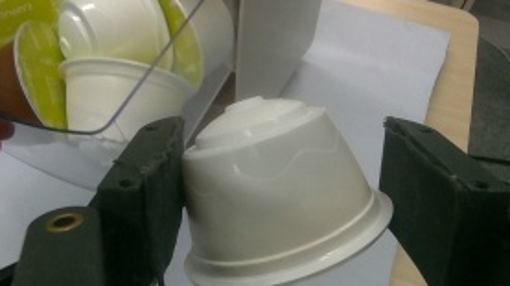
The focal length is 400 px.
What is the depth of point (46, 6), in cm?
17.5
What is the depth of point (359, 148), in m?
0.30
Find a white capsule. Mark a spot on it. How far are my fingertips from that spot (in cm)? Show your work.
Where the fingertips would meet: at (277, 141), depth ~ 11.2 cm
White capsule: at (280, 190), depth ~ 8.2 cm
Ahead = object depth - fingertip depth = 8.2 - 11.2 = -3.0 cm
Right of the fingertips ~ -0.2 cm
Down from the fingertips ~ 0.8 cm
Straight-line distance = sqrt(ahead**2 + right**2 + down**2) = sqrt((-3.0)**2 + (-0.2)**2 + 0.8**2) = 3.1 cm
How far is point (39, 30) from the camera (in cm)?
16.0
